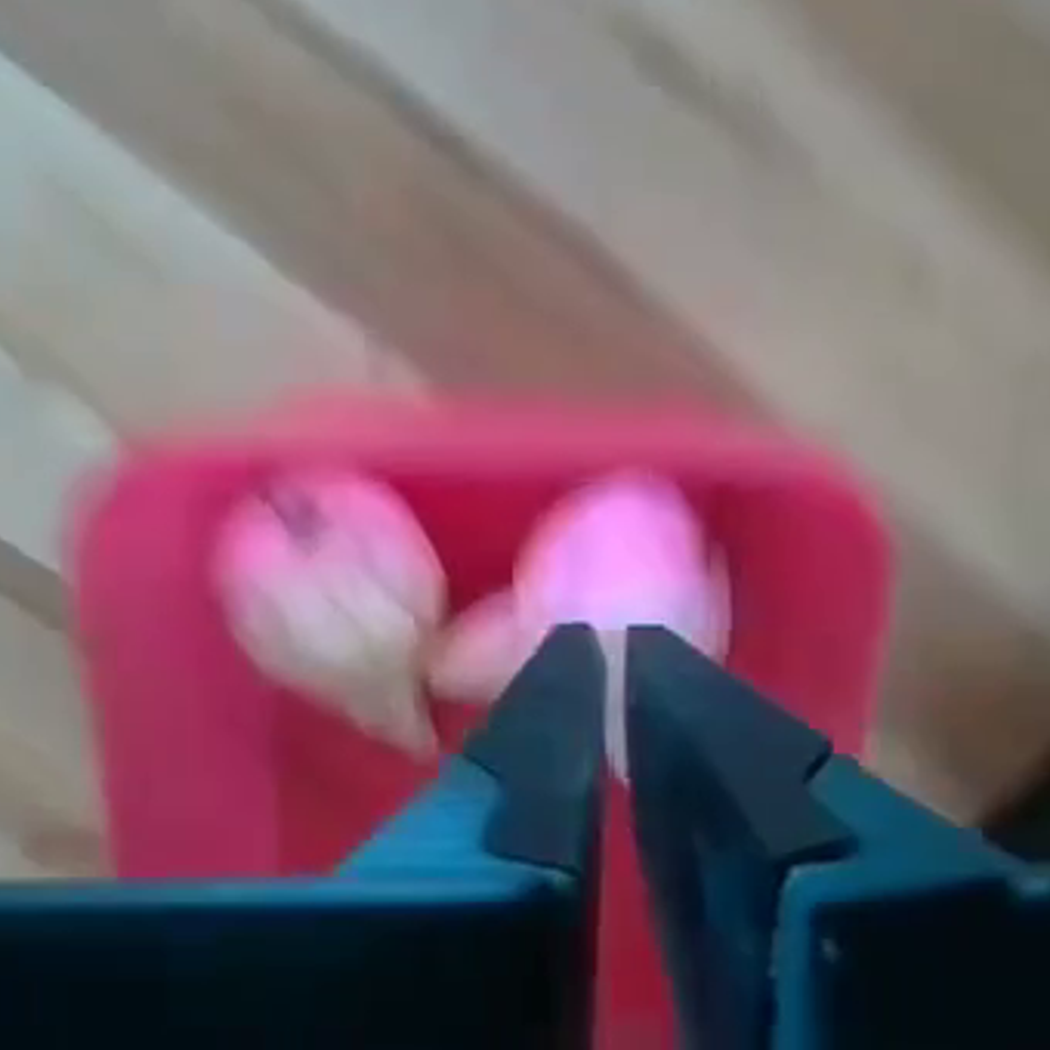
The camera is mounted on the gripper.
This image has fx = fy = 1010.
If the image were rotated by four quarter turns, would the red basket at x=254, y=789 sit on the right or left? Left
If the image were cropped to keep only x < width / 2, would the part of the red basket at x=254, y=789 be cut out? No
